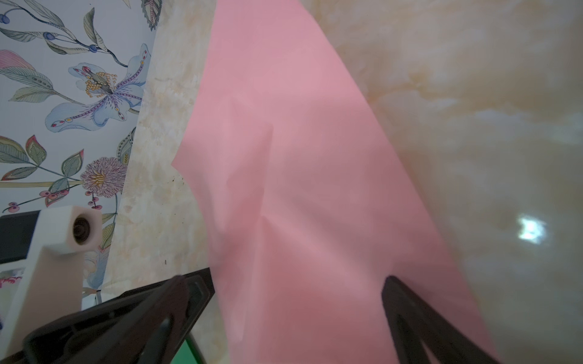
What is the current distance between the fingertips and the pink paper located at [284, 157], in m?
The fingertips are 0.072 metres from the pink paper located at [284, 157].
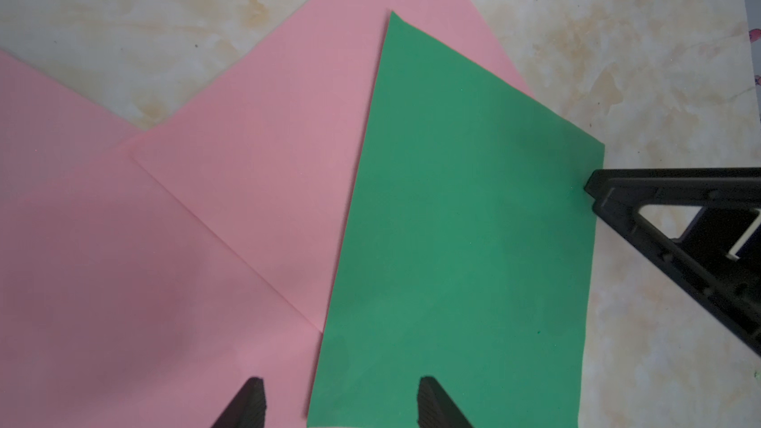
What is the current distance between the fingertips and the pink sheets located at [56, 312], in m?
The fingertips are 0.099 metres from the pink sheets located at [56, 312].
